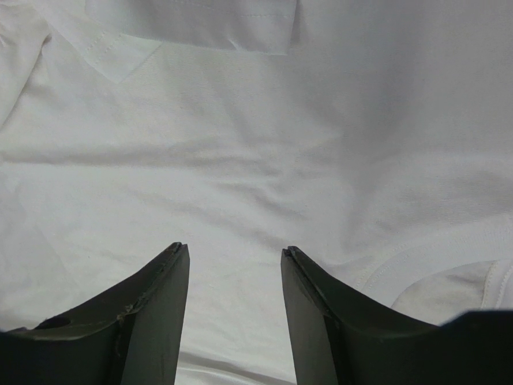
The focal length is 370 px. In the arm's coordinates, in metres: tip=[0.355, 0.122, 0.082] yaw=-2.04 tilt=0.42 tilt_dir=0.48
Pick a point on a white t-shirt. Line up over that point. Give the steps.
White t-shirt: at (345, 129)
Going straight down, the gripper lands at: (276, 168)
Gap right in the picture ≈ 0.032 m
Gap up in the picture ≈ 0.027 m
Picture right, in the arm's axes = (cos(yaw), sin(yaw)) = (cos(-2.04), sin(-2.04)) = (-0.452, -0.892)
Picture up, in the arm's axes = (-sin(yaw), cos(yaw)) = (0.892, -0.452)
Move = gap right · picture right + gap up · picture up = 0.032 · (-0.452, -0.892) + 0.027 · (0.892, -0.452) = (0.010, -0.041) m
Goal = tip + move = (0.355, 0.122) + (0.010, -0.041) = (0.365, 0.081) m
Length of the move = √(0.010² + (-0.041)²) = 0.042 m
Lined up already (within 0.02 m)? 0.042 ≥ 0.02, so no
